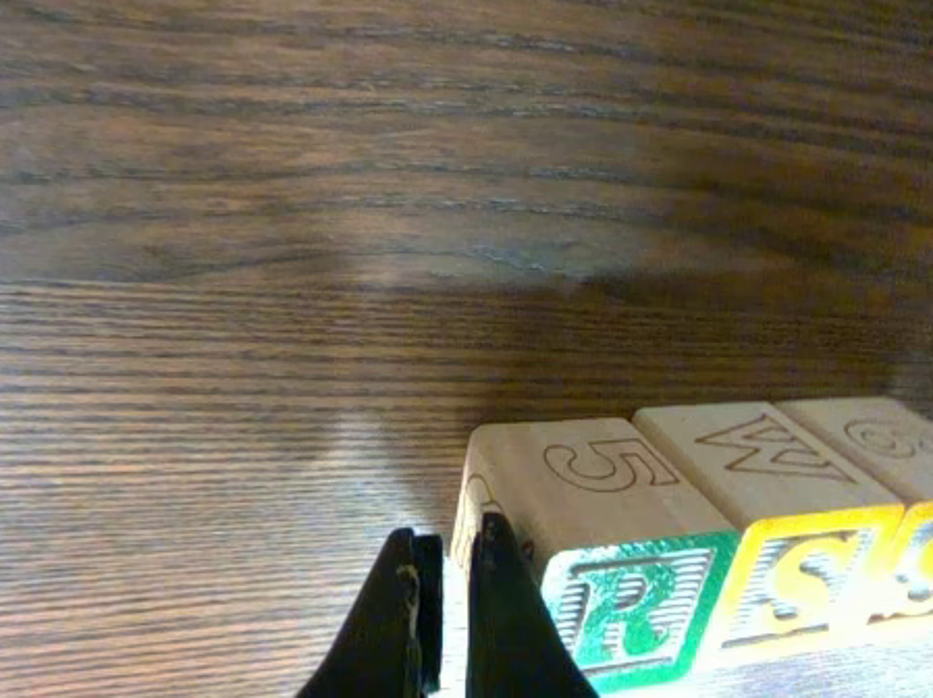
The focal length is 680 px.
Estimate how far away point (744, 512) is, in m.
0.095
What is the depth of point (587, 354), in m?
0.113
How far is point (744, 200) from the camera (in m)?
0.109
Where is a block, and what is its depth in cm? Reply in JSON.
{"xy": [626, 539], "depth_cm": 8.9}
